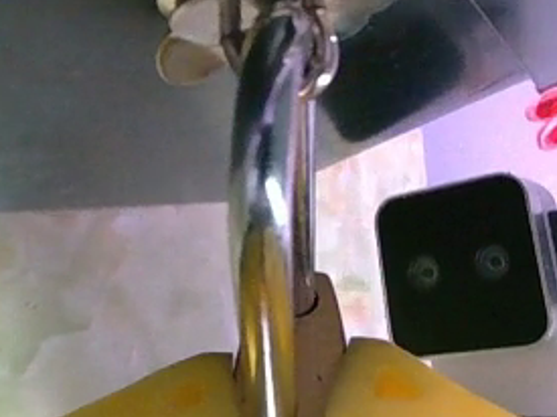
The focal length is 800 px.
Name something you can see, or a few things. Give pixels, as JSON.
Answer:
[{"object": "hasp", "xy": [270, 1]}]

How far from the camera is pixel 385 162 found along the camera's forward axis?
489 mm

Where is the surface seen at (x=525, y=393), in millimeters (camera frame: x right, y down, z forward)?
(59, 44, 198)

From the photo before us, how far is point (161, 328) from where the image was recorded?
23.9 centimetres

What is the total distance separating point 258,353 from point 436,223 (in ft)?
0.451

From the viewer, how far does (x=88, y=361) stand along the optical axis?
0.206 metres

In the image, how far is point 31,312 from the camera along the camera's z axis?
18.8 centimetres

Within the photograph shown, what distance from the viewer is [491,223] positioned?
0.646 feet

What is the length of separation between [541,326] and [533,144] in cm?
47.3

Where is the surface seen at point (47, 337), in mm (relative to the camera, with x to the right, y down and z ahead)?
(-54, 30, 192)

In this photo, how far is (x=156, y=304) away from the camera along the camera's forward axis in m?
0.239

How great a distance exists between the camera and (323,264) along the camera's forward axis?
14.52 inches

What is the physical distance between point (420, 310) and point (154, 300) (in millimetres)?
79

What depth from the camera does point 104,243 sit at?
8.51 inches
